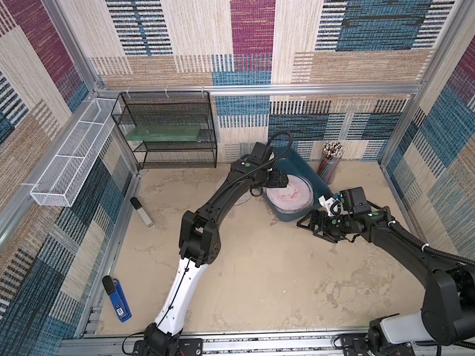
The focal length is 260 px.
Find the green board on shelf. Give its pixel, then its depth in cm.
(142, 133), 99.7 cm
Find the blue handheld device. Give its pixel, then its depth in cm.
(112, 285), 83.7 cm
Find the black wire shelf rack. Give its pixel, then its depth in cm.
(156, 126), 110.2 cm
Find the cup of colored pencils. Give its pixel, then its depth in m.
(333, 150), 1.024 m
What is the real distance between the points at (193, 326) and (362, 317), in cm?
52.4
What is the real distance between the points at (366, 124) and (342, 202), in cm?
55.0
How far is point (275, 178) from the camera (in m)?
0.893
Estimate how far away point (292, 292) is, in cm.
86.0
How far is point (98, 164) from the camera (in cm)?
98.2
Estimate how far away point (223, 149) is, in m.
1.206
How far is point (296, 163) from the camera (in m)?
1.190
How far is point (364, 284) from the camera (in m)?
0.873
